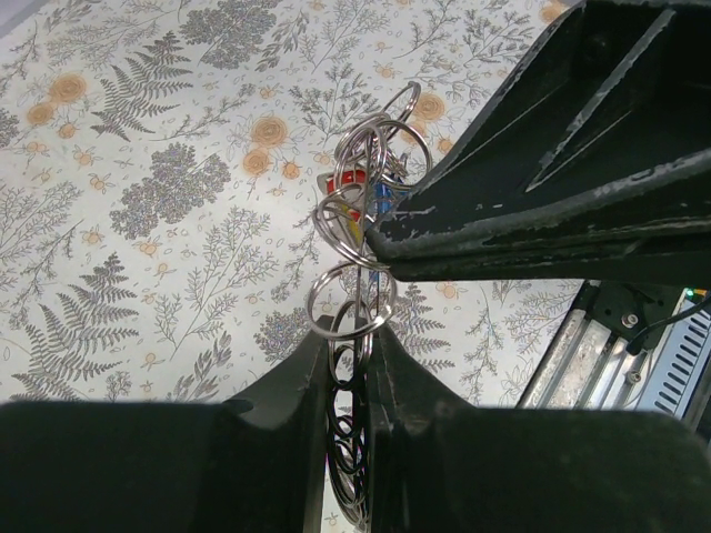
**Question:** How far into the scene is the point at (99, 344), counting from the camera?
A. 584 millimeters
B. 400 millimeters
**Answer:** B.

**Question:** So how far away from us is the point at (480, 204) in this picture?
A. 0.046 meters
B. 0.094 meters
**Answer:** B.

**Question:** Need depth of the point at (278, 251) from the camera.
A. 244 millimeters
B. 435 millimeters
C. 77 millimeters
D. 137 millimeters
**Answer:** B.

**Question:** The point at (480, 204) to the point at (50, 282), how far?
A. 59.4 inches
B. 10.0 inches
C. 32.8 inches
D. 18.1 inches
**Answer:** D.

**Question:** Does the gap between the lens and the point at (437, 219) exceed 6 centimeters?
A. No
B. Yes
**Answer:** B.

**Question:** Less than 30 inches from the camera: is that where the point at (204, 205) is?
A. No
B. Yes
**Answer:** B.

